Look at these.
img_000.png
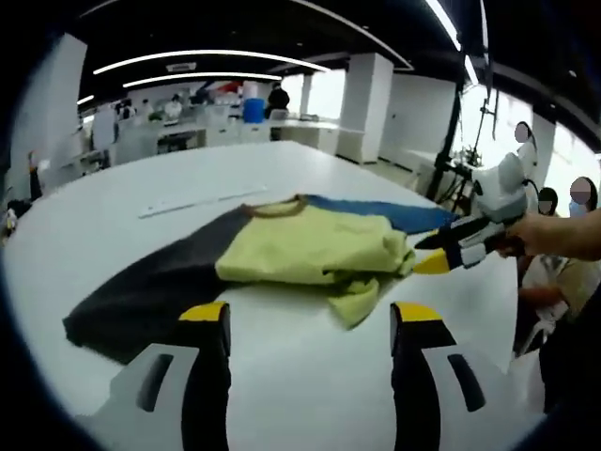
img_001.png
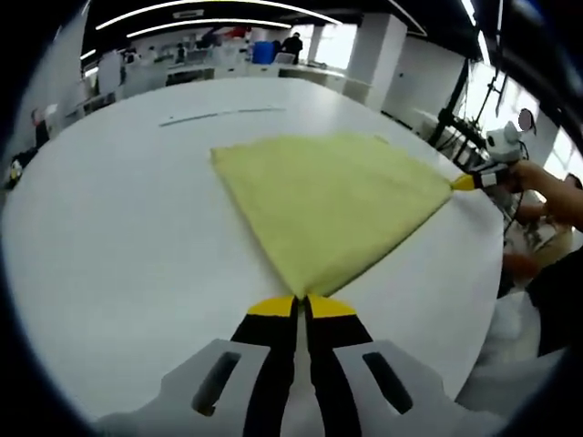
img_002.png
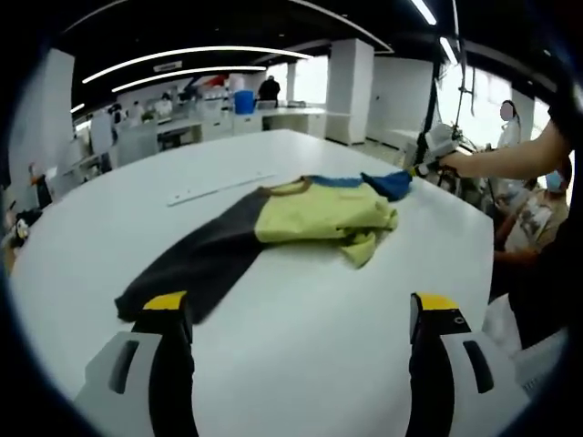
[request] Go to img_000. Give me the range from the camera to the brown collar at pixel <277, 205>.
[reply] around 0.38 m
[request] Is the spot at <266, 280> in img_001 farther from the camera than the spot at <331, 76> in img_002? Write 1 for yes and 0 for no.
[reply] 0
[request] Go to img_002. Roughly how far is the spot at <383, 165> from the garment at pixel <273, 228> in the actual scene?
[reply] around 0.56 m
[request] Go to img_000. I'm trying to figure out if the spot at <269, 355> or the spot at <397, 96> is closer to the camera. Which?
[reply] the spot at <269, 355>
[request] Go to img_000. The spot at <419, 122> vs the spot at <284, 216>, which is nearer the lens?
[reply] the spot at <284, 216>
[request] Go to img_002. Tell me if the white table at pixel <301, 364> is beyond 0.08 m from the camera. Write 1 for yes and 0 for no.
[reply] 1
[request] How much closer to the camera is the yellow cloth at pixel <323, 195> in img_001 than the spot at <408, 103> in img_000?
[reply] 3.56 m
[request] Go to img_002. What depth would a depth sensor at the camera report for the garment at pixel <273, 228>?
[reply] around 0.28 m
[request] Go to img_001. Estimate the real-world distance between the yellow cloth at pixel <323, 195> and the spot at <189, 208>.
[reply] around 0.14 m
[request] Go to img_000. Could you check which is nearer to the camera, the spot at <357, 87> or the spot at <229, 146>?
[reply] the spot at <229, 146>
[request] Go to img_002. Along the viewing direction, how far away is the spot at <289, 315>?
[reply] around 0.20 m
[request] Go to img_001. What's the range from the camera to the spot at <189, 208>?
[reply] around 0.16 m
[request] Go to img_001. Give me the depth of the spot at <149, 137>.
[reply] around 0.25 m
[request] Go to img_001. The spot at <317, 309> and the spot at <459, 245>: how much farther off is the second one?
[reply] around 0.10 m
